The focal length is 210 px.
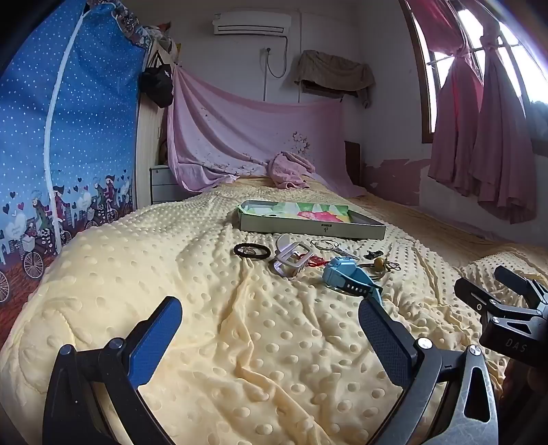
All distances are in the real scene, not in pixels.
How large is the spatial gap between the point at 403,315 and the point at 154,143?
179.1 cm

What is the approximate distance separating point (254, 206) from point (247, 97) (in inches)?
63.68

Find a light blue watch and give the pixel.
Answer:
[349,277]

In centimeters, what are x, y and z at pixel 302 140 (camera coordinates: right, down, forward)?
(29.8, -92.2, 180.8)

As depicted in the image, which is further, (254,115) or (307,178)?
(254,115)

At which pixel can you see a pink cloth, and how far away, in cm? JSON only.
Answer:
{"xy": [291, 170], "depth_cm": 145.5}

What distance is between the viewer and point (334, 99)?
1735 millimetres

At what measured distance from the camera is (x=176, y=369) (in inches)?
5.12

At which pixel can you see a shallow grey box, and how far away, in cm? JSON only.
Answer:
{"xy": [311, 229], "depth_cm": 43.8}

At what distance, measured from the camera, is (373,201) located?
4.812 feet

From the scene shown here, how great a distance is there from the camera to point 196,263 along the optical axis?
0.249 m

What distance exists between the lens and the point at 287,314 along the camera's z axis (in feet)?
0.703

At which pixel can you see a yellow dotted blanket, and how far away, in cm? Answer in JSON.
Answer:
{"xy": [260, 343], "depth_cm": 17.9}

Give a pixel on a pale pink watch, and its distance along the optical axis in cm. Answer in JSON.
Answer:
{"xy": [291, 256], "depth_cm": 31.1}

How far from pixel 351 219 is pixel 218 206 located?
418 mm

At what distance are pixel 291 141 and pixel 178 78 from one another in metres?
1.270

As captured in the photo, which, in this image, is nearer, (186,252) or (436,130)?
(186,252)

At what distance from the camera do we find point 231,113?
164.1 cm

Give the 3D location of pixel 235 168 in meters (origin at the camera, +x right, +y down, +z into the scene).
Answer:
(-0.267, -0.522, 1.495)

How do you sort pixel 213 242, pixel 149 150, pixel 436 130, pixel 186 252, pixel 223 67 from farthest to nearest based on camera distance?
pixel 223 67 → pixel 149 150 → pixel 436 130 → pixel 213 242 → pixel 186 252

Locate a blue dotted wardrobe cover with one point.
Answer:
(68, 137)

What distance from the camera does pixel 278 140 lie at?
69.91 inches

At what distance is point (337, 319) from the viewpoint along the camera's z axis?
0.658 ft
